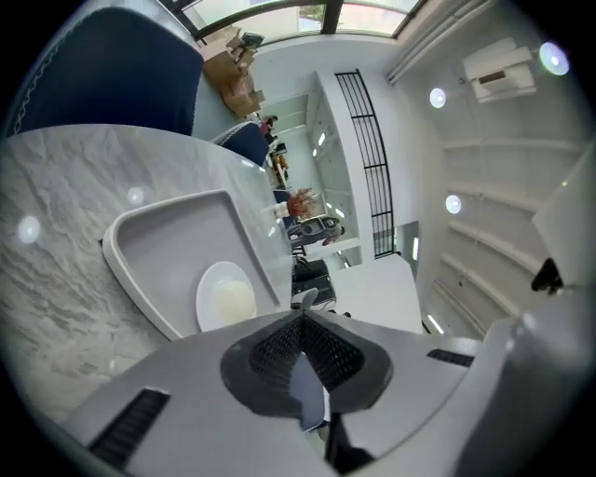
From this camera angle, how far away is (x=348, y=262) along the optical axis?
17.035 ft

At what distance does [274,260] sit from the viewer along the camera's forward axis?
56.9 cm

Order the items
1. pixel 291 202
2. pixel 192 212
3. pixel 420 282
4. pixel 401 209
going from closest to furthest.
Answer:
pixel 192 212 < pixel 291 202 < pixel 401 209 < pixel 420 282

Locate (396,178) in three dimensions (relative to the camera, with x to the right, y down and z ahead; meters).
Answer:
(2.832, -1.819, 3.498)

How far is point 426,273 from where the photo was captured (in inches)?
173.81

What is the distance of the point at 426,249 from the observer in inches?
160.51

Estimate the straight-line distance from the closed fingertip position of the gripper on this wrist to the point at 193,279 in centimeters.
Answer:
16.2

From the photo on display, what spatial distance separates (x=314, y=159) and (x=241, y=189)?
6.119 metres

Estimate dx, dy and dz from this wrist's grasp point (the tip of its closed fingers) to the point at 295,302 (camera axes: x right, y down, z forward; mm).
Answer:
(-54, 586, 1261)

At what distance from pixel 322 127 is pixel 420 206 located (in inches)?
164.96

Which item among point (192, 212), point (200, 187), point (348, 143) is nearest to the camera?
point (192, 212)

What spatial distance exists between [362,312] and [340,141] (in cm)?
433.5

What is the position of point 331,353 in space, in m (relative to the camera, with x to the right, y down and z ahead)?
(0.020, 0.072, 0.074)

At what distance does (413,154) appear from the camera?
3106mm

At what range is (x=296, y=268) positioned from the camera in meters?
3.435

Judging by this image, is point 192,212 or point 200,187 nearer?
point 192,212

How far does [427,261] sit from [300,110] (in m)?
7.473

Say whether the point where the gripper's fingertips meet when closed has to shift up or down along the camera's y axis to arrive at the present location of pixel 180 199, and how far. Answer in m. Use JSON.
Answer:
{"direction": "up", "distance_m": 0.106}

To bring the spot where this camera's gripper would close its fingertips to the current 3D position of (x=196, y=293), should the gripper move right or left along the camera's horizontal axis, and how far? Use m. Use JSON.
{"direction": "left", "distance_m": 0.149}

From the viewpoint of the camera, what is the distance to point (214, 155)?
291mm

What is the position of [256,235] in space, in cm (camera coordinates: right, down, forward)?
(-14.3, -1.5, 44.9)

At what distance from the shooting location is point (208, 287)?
7.26 inches

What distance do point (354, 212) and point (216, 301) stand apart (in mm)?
4355

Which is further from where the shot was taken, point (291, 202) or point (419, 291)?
point (419, 291)

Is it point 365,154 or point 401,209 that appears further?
point 401,209

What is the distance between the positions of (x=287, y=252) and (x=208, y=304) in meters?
0.688

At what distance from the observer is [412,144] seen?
2.990 meters
